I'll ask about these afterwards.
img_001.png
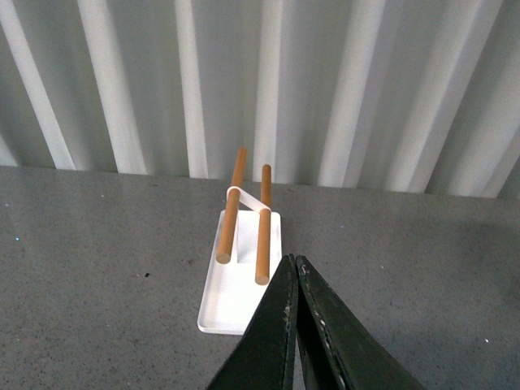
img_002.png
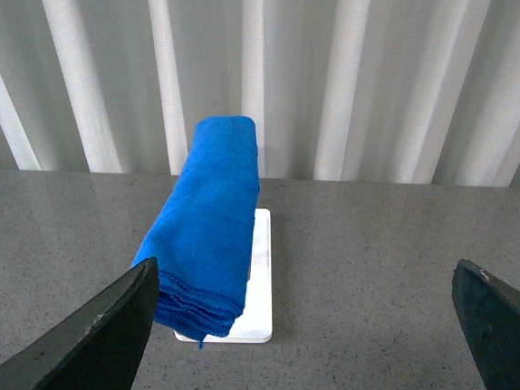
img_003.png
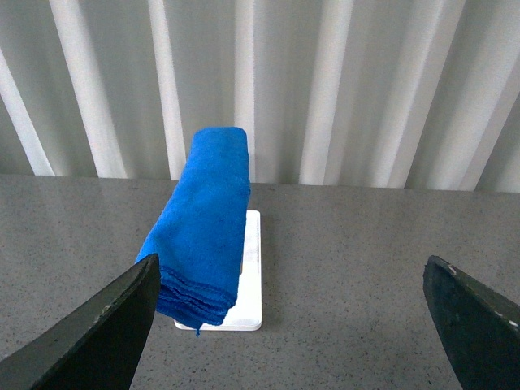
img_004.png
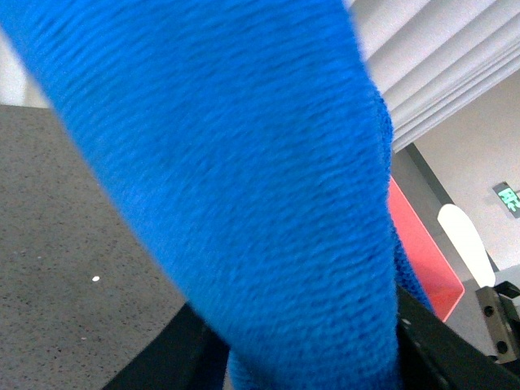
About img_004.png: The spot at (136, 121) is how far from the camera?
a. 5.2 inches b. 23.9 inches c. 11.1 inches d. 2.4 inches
d
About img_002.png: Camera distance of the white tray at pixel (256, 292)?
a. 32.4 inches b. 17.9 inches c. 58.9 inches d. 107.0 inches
b
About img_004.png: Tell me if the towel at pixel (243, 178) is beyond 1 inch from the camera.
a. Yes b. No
a
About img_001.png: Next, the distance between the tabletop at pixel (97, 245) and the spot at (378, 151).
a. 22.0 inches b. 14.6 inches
a
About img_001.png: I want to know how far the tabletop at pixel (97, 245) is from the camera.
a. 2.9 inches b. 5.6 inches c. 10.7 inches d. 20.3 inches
d
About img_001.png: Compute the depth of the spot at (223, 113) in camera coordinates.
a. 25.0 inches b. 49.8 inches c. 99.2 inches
a
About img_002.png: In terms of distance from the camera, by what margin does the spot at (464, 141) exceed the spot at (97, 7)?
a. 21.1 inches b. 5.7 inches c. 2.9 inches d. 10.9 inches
b
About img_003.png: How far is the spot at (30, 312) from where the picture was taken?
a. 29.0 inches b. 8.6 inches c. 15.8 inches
c
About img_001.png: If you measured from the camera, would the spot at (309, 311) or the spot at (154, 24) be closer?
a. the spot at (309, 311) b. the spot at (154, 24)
a
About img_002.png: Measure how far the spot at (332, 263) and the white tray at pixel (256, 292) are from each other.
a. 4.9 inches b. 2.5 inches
a
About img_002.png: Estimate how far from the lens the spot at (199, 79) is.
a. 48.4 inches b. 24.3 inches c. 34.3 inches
b
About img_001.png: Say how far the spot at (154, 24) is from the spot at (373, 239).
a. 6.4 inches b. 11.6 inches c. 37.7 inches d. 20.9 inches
d
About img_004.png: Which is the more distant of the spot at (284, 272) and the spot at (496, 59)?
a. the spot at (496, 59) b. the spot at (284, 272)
a
